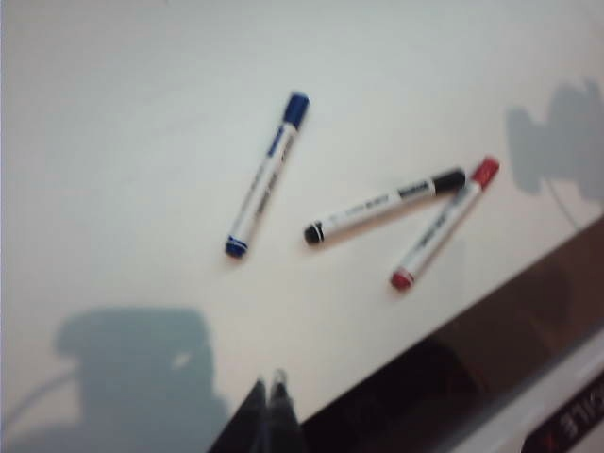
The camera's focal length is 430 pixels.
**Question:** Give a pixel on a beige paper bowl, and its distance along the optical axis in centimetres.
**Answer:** Not in view.

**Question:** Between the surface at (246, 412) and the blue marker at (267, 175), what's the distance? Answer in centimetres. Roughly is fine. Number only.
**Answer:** 25

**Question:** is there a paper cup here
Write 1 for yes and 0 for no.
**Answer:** 0

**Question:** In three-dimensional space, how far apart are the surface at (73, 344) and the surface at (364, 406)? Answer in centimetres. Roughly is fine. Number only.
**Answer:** 19

